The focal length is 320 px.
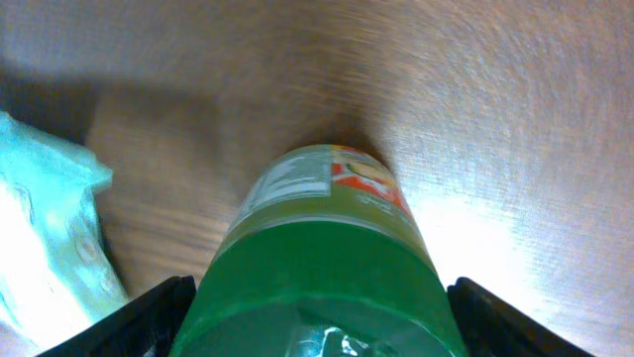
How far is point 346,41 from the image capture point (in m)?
0.12

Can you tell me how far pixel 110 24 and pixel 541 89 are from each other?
6.32 inches

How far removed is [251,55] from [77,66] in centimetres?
6.9

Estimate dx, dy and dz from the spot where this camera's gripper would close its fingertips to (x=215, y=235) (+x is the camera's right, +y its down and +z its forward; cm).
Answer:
(-4.6, -0.8, 5.7)

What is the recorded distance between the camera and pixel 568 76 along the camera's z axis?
0.12 metres

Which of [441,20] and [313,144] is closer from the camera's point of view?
[441,20]

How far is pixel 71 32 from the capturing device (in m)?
0.12

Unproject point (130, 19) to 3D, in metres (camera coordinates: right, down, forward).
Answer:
(-0.067, -0.058, 0.116)

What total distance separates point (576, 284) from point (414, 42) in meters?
0.14

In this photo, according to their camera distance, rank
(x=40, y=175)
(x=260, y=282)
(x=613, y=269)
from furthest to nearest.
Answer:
1. (x=613, y=269)
2. (x=40, y=175)
3. (x=260, y=282)

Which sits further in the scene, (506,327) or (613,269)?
(613,269)

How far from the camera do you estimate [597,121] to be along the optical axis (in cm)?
12.1

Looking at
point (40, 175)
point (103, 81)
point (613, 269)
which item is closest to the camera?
point (40, 175)

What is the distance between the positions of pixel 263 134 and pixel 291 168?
3.0cm

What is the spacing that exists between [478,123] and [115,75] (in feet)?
0.47

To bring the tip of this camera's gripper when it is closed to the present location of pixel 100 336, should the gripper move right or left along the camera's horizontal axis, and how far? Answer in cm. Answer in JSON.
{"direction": "left", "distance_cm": 4.1}

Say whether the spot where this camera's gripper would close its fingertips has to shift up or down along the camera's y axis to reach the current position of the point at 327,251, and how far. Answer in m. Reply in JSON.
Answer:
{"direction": "up", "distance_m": 0.020}

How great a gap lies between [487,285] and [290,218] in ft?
0.41

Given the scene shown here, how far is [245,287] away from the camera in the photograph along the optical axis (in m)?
0.06

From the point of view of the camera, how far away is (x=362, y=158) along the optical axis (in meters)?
0.12

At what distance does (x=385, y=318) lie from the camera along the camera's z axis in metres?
0.06

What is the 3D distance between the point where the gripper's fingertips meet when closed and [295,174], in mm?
37

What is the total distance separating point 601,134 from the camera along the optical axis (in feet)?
0.40

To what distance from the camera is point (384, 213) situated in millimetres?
86

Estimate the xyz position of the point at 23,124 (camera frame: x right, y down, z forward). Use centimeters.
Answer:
(-12.3, -2.2, 13.5)

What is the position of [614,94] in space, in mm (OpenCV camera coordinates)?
(110, -30, 117)

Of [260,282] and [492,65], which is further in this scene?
[492,65]
